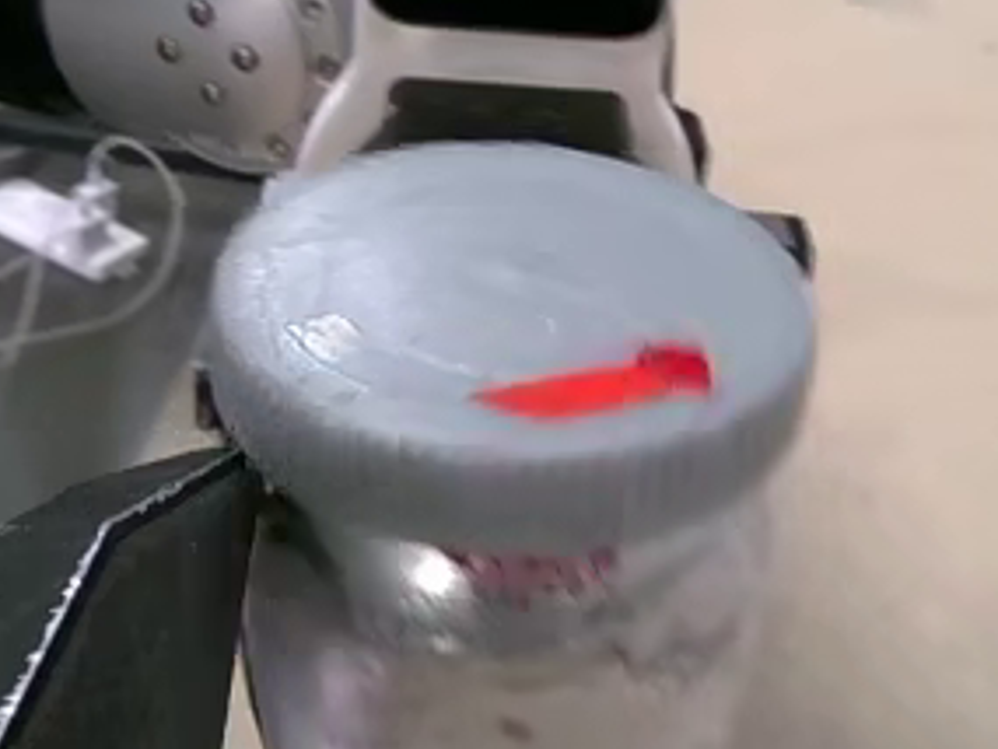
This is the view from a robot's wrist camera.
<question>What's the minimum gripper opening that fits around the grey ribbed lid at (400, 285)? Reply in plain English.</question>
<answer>That'd be about 4.3 cm.</answer>
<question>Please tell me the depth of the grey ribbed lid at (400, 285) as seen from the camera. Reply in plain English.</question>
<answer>It's 10.3 cm away.</answer>
